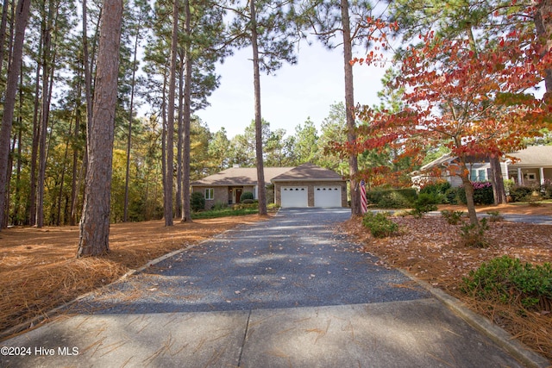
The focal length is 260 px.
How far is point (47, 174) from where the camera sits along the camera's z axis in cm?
2022

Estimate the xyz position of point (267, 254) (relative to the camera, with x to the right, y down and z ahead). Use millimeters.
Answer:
(-150, 1295, 4707)

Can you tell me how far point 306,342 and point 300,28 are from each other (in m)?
11.9

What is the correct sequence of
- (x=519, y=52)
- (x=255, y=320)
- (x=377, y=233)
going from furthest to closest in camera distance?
(x=377, y=233)
(x=519, y=52)
(x=255, y=320)

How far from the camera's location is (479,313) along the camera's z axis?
2.13 metres

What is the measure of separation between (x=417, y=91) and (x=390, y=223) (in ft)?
9.22

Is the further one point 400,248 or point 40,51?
point 40,51

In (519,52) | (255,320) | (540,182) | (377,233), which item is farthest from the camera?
(540,182)

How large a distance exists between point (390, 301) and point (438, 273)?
3.51ft

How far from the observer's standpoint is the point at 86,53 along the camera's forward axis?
12.1 metres

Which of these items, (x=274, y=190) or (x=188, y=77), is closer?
(x=188, y=77)

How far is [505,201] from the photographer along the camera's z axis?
14.9m

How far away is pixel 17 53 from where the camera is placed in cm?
799

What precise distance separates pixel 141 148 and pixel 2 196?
20632 mm

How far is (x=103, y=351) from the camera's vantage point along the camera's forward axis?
1.83m

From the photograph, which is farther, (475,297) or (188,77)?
(188,77)

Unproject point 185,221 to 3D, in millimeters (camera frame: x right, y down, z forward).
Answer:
(-4418, 1801, 12484)

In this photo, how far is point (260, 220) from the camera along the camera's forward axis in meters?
12.1

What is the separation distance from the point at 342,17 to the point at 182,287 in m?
10.4

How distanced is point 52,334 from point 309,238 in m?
5.07

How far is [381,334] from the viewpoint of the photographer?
6.36ft

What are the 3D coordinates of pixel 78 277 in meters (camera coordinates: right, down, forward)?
(-2.39, 1.14, 3.12)

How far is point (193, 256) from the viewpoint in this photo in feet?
15.3
